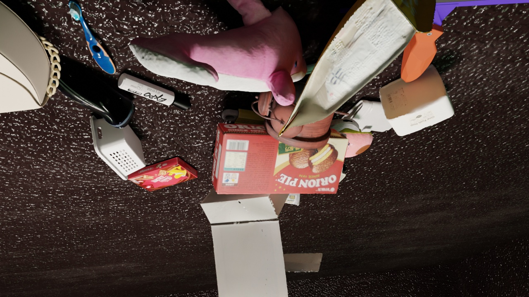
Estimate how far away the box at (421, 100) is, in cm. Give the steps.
Opposite edges: (385, 115), (445, 88)
Real size across the view ≈ 12.4 cm
Size in the image = √((445 - 385)² + (115 - 88)²) = 66 px
Focal length ≈ 380 px
Depth = focal length × real size / size in the image = 380 × 12.4 / 66 = 71.4 cm
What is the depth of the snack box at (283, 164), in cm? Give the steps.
Opposite edges: (212, 160), (344, 160)
Real size across the view ≈ 23.9 cm
Size in the image = 344 - 212 = 132 px
Depth = focal length × real size / size in the image = 380 × 23.9 / 132 = 68.8 cm
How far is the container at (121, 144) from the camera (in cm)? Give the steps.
Opposite edges: (92, 115), (134, 172)
Real size across the view ≈ 13.0 cm
Size in the image = √((134 - 92)² + (172 - 115)²) = 71 px
Depth = focal length × real size / size in the image = 380 × 13.0 / 71 = 69.6 cm
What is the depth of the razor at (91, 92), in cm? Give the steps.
Opposite edges: (61, 71), (131, 116)
Real size across the view ≈ 13.1 cm
Size in the image = √((131 - 61)² + (116 - 71)²) = 83 px
Depth = focal length × real size / size in the image = 380 × 13.1 / 83 = 60.0 cm
